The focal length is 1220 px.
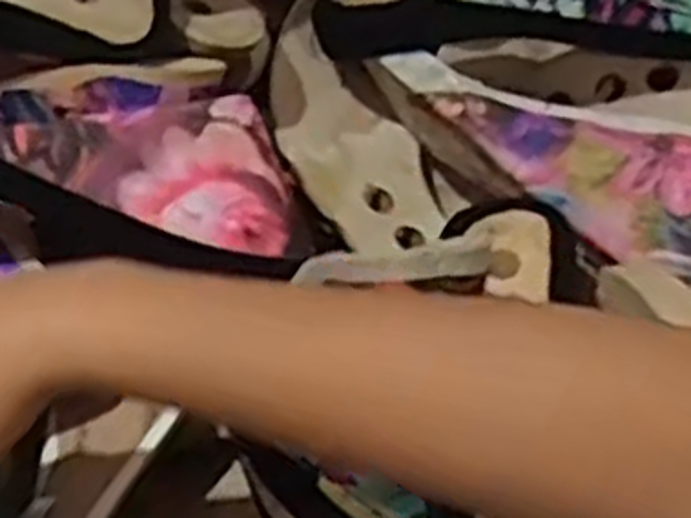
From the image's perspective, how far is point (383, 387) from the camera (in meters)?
0.365

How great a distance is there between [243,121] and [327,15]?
0.140 meters

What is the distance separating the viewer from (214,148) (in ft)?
1.712

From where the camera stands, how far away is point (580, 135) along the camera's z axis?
58.2 centimetres

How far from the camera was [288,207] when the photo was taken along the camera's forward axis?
1.741 ft

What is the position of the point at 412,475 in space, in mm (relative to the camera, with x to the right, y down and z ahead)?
(20, 63, 370)

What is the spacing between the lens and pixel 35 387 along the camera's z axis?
1.256 feet

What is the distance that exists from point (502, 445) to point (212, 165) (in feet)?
0.697

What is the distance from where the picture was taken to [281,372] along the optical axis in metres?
0.369

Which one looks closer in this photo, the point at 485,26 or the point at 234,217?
the point at 234,217

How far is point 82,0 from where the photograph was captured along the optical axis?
1.837ft

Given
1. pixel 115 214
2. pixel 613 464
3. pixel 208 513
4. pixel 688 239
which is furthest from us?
pixel 208 513

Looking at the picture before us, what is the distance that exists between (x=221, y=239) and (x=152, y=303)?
14.3 cm

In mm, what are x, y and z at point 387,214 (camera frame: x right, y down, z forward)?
(23, -25, 668)

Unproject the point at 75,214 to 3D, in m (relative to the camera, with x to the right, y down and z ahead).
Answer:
(-0.112, -0.019, 0.503)

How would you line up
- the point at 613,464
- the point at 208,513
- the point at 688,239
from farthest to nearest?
the point at 208,513 → the point at 688,239 → the point at 613,464

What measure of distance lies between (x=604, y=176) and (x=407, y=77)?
11.0 centimetres

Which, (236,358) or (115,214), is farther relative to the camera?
(115,214)

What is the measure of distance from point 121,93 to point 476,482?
27.1 centimetres

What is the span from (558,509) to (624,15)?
31.1cm

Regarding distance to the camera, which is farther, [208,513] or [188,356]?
[208,513]

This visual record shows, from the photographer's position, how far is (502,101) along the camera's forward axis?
587mm

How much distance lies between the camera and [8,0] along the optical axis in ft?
1.795
